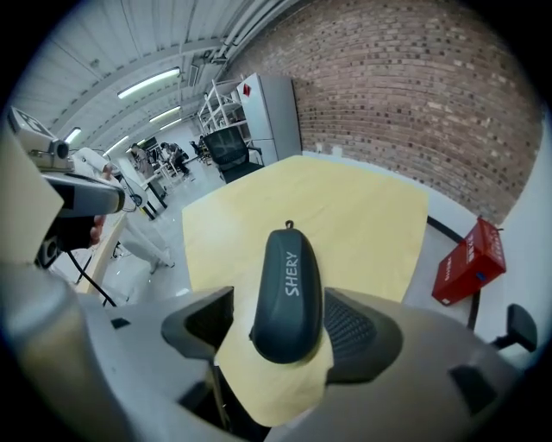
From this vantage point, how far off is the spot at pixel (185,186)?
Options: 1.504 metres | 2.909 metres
2.909 metres
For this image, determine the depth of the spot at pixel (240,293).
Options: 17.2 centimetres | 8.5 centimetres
17.2 centimetres
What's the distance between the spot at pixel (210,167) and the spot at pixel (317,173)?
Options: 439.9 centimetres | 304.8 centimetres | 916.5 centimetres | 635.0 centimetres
439.9 centimetres
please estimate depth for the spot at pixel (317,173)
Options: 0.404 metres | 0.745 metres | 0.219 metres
0.404 metres
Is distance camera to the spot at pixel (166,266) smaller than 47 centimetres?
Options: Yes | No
No
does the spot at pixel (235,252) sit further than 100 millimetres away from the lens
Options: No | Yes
Yes
